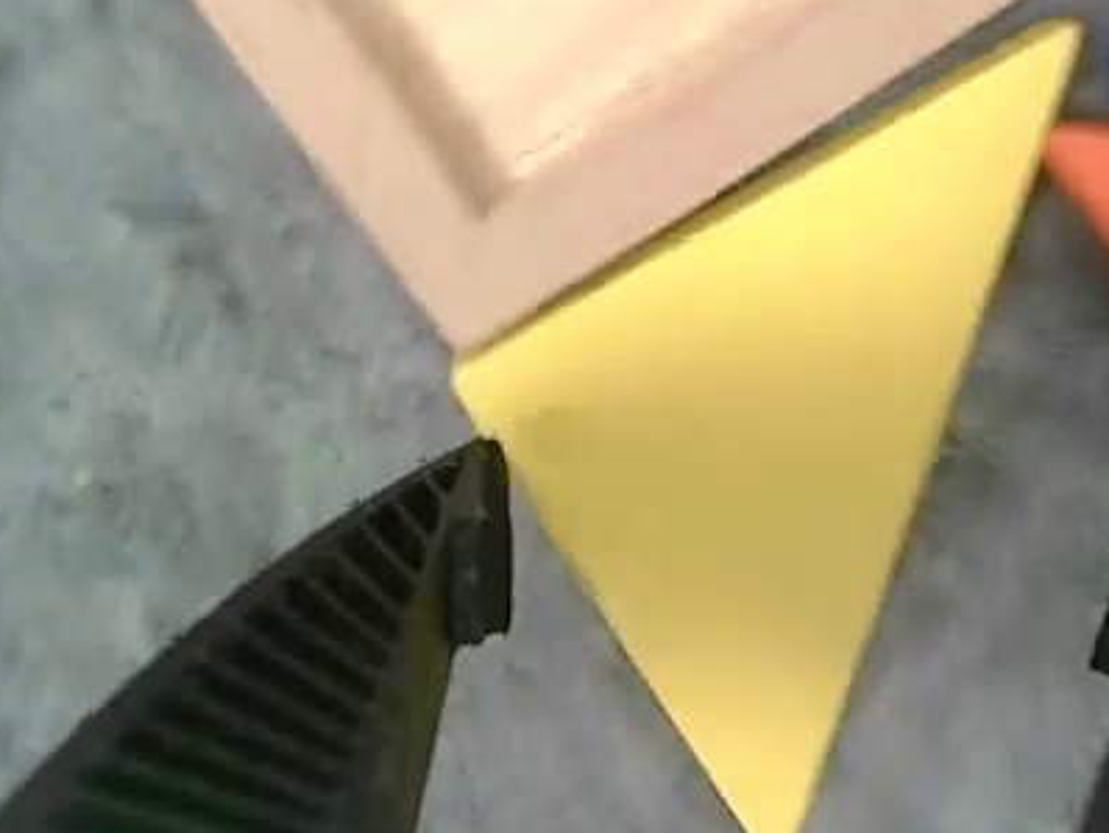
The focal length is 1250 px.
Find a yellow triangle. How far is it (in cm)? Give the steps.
Pixel: (792, 424)
Opposite edges: (544, 308), (937, 449)
Size in the image = √((937 − 544)² + (449 − 308)²) = 418 px
Actual size ≈ 4.5 cm
Distance from the camera = focal length × actual size / size in the image = 1250 × 4.5 / 418 = 13.5 cm
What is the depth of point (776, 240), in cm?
12.8
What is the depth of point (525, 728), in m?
0.149
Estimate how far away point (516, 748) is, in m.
0.149
